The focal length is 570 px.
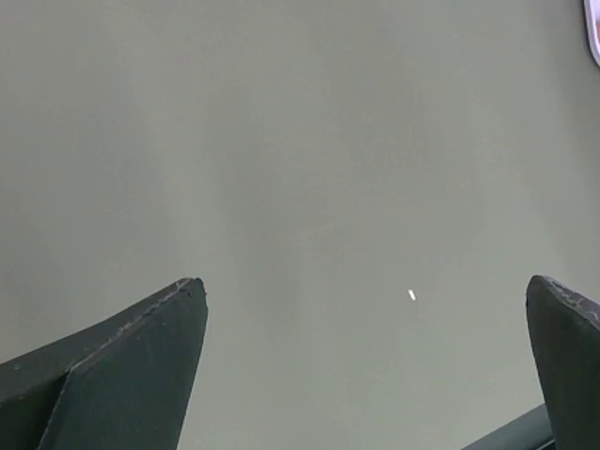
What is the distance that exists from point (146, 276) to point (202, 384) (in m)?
0.07

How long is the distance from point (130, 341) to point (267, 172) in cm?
27.8

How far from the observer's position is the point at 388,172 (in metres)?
0.40

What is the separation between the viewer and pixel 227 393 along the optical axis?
0.36 metres

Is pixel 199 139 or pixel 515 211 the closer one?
pixel 199 139

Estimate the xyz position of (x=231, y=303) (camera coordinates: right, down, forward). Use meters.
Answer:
(-0.043, 0.050, 0.364)

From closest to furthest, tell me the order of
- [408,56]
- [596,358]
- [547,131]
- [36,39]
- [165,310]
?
[596,358], [165,310], [36,39], [408,56], [547,131]

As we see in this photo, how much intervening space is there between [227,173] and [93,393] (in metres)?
0.28

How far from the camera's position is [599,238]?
45.5cm

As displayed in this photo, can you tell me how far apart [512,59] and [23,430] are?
457mm

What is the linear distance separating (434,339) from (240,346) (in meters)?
0.14

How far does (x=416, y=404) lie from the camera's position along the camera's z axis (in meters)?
0.39

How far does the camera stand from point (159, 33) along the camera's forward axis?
36.8 cm

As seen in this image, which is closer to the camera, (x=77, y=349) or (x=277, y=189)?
(x=77, y=349)

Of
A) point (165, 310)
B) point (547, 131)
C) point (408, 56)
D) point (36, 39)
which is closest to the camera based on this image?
point (165, 310)

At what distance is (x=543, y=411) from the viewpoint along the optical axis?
0.42 meters

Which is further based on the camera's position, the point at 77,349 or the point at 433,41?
the point at 433,41

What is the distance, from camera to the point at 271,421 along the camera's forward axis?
364mm

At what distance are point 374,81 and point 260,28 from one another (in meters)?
0.09

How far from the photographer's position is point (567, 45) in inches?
18.32

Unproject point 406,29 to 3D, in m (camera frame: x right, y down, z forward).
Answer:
(0.081, -0.149, 0.421)

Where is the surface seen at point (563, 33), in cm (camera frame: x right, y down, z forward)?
(22.9, -16.7, 46.6)

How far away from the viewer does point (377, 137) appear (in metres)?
0.40
